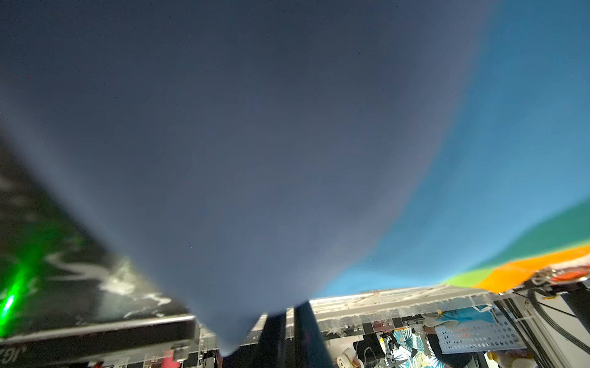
pixel column 265, row 315 depth from viewpoint (centimetres): 9
nearer of pixel column 120, row 350 and pixel column 40, row 236: pixel column 40, row 236
Euclidean distance pixel column 97, row 358 to pixel column 40, row 312 (centimetres): 8
pixel column 40, row 312 z-depth (centimetres): 7
pixel column 56, row 352 distance from viewpoint (centimetres): 11
point-to-point distance pixel column 103, row 346–pixel column 56, row 352 (centimetres): 2
pixel column 97, row 358 camera distance (centimetres): 12
